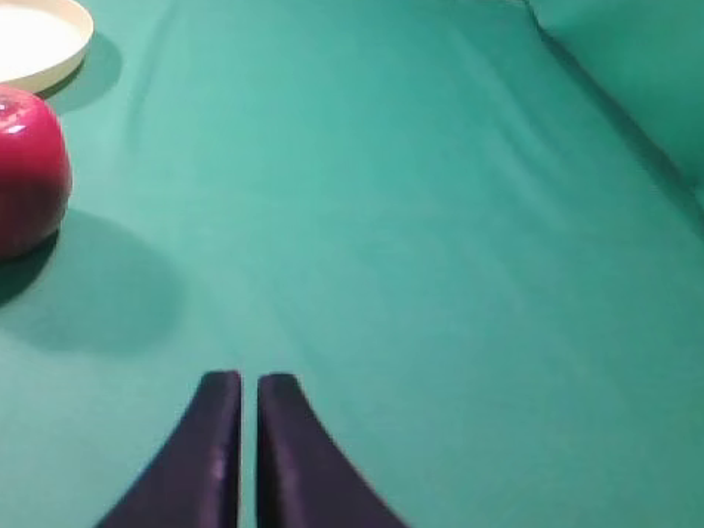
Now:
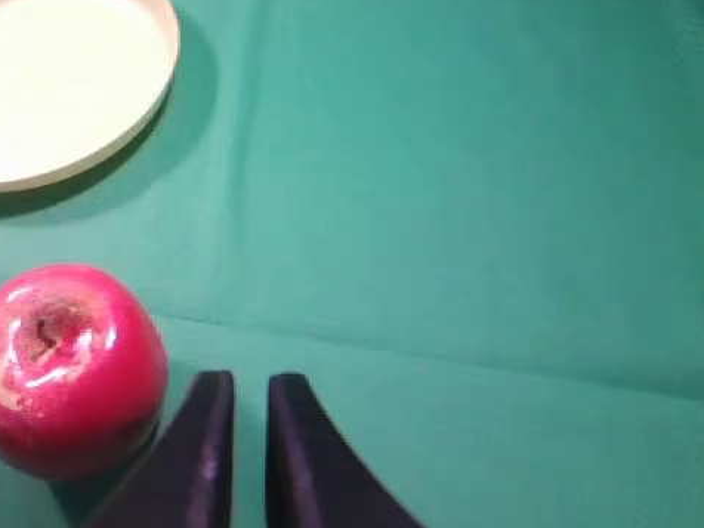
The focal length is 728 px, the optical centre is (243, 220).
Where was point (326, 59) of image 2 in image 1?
[209, 60]
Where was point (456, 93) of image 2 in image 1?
[309, 83]
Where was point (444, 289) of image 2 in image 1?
[299, 178]
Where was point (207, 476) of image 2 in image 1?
on the gripper
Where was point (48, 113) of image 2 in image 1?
out of view
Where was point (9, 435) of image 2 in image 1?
out of view
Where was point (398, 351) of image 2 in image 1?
[262, 209]
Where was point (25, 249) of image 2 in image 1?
out of view
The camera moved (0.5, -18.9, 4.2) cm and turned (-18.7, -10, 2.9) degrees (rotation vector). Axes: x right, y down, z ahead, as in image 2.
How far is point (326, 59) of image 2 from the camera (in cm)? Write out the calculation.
Match in image 1: (209, 60)
Lens distortion: small
Without the rotation = (209, 60) rotated by (18.7, 10, -2.9) degrees = (326, -223)
Shift in y = -223 − 59 = -282 px
Pixels from centre = -223 − 220 = -443 px
Depth = (focal length × move down − pixels from centre × move ahead) ÷ shift = (728 × (-18.9) − (-443) × 4.2) ÷ (-282) = (-13759.2 − (-1860.6)) ÷ (-282) = -11898.6 ÷ (-282) = 42.2 cm
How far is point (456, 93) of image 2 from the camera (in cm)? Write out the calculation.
Match in image 1: (309, 83)
Lens distortion: small
Without the rotation = (309, 83) rotated by (18.7, 10, -2.9) degrees = (444, -207)
Shift in y = -207 − 93 = -300 px
Pixels from centre = -207 − 220 = -427 px
Depth = (focal length × move down − pixels from centre × move ahead) ÷ shift = (728 × (-18.9) − (-427) × 4.2) ÷ (-300) = (-13759.2 − (-1793.4)) ÷ (-300) = -11965.8 ÷ (-300) = 39.9 cm
